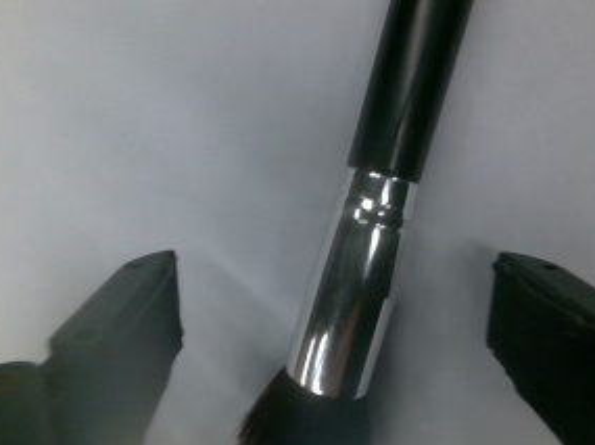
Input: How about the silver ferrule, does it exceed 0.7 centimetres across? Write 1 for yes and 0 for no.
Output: 1
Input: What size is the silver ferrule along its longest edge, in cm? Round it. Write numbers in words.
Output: Five centimetres
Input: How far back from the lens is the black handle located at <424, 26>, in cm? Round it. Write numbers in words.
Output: Nine centimetres
